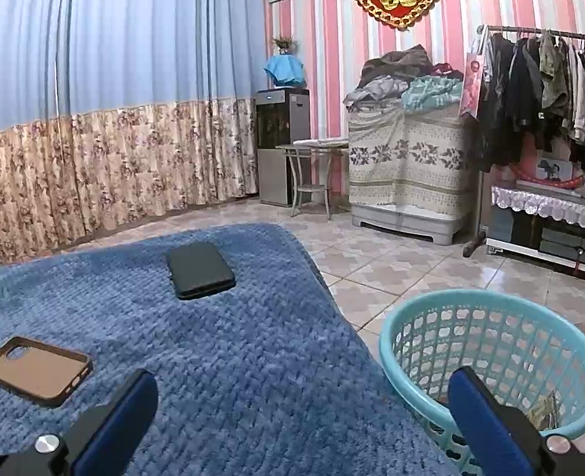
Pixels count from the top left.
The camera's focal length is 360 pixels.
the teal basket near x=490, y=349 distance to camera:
406 millimeters
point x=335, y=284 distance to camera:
1582 millimeters
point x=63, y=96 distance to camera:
1985 millimeters
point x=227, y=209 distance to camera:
3047 millimeters
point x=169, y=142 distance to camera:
2722 millimeters
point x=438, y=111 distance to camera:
1811 millimeters
